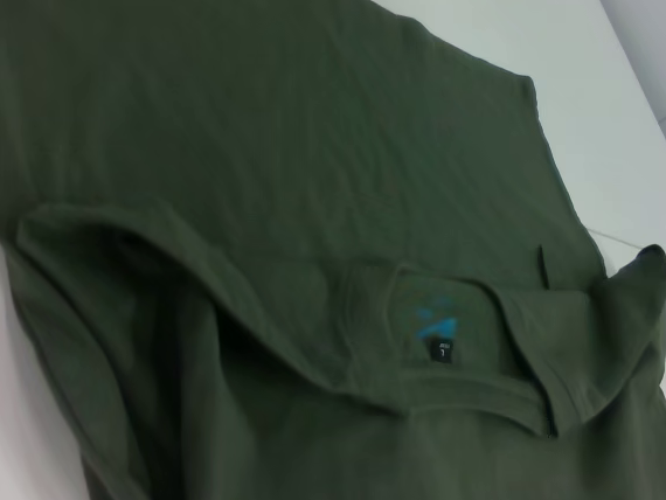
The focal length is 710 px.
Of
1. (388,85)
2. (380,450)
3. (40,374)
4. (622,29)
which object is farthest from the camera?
(622,29)

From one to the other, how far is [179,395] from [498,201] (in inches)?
13.15

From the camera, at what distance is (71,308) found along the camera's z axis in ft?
0.814

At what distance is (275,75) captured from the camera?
0.422 meters

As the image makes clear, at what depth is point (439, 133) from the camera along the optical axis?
0.520 metres

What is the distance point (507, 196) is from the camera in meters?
0.542

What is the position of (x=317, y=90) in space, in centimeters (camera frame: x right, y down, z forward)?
(-1.0, -9.9, 44.3)

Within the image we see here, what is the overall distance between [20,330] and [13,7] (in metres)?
0.152

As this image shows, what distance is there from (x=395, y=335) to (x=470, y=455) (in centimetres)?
7.4

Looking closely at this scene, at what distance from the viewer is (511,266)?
504 mm

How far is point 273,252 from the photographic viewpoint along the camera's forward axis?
0.354 m

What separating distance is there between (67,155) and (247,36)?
0.162 m

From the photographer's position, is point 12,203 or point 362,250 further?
point 362,250

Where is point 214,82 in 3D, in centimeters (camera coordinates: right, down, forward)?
(-6.4, -9.0, 38.2)

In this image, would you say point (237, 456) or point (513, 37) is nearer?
point (237, 456)

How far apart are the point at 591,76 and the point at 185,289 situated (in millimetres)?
687

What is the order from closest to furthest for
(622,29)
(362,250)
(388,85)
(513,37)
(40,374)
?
1. (40,374)
2. (362,250)
3. (388,85)
4. (513,37)
5. (622,29)

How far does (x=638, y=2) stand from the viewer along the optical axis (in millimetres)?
945

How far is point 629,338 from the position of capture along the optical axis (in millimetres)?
492

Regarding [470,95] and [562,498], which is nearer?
[562,498]

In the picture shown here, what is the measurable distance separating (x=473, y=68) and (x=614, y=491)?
13.47 inches

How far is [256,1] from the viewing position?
0.442 m

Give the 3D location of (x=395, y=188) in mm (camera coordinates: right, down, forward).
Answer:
(40, -39, 453)
